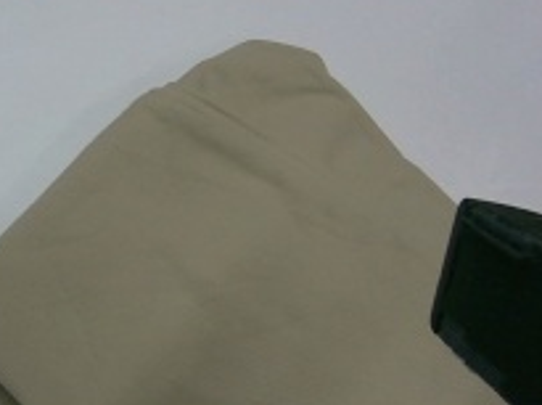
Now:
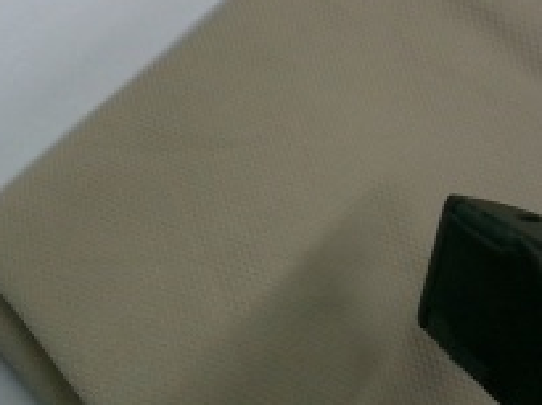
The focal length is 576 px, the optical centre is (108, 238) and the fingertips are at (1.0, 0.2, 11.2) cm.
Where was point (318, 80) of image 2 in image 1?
[141, 194]
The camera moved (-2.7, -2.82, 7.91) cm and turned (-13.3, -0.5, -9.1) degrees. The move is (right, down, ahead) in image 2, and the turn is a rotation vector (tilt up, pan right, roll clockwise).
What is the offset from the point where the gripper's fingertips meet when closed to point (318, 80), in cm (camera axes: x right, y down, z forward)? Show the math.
Match in image 1: (141, 194)
Lens distortion: small
With the camera's turn undone = (141, 194) rotated by (13.3, 0.5, 9.1) degrees = (165, 62)
Shift in x = 165 - 318 = -153 px
Pixels from centre = 165 - 108 = 57 px
Depth = (focal length * move right - pixels from centre * move ahead) / shift = (576 * (-2.7) - 57 * 7.91) / (-153) = (-1555.2 - 450.87) / (-153) = -2006.07 / (-153) = 13.1 cm
Right of the camera = (x - centre x) * depth / focal length = (318 - 108) * 13.1 / 576 = 4.8 cm
Down from the camera = (y - centre y) * depth / focal length = (80 - 238) * 13.1 / 576 = -3.6 cm
Offset = (right, down, depth) - fingertips = (4.8, -3.6, 13.1) - (1.0, 0.2, 11.2) = (3.8, -3.8, 1.9) cm
If I closed now, would that point be between the fingertips? no
